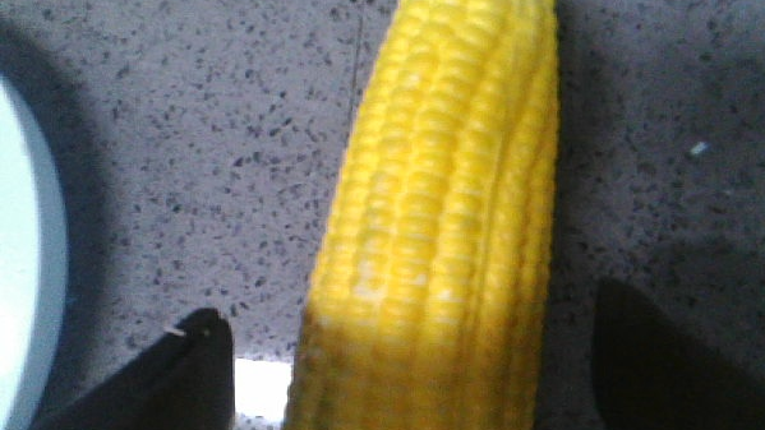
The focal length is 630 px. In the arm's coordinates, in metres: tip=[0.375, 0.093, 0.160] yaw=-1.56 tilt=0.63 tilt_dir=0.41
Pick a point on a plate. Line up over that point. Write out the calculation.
Plate: pixel (32, 215)
Spot straight below the gripper: (420, 350)
Error right in the picture ≈ -0.112 m
Error up in the picture ≈ 0.035 m
Picture right, in the arm's axes = (cos(yaw), sin(yaw)) = (cos(-1.56), sin(-1.56)) = (0.011, -1.000)
Picture up, in the arm's axes = (-sin(yaw), cos(yaw)) = (1.000, 0.011)
Move = error right × picture right + error up × picture up = -0.112 × (0.011, -1.000) + 0.035 × (1.000, 0.011) = (0.034, 0.112) m
Goal = tip + move = (0.375, 0.093) + (0.034, 0.112) = (0.409, 0.205) m
Length of the move = √(0.034² + 0.112²) = 0.117 m
Lined up to begin with (within 0.02 m)? 0.117 ≥ 0.02, so no
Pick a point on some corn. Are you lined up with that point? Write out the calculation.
Corn: pixel (413, 389)
Spot straight below the gripper: (420, 350)
Error right in the picture ≈ 0.001 m
Error up in the picture ≈ -0.006 m
Picture right, in the arm's axes = (cos(yaw), sin(yaw)) = (cos(-1.56), sin(-1.56)) = (0.011, -1.000)
Picture up, in the arm's axes = (-sin(yaw), cos(yaw)) = (1.000, 0.011)
Move = error right × picture right + error up × picture up = 0.001 × (0.011, -1.000) + (-0.006) × (1.000, 0.011) = (-0.006, -0.001) m
Goal = tip + move = (0.375, 0.093) + (-0.006, -0.001) = (0.369, 0.092) m
Length of the move = √((-0.006)² + (-0.001)²) = 0.006 m
Lined up (within 0.02 m)? 0.006 < 0.02, so yes
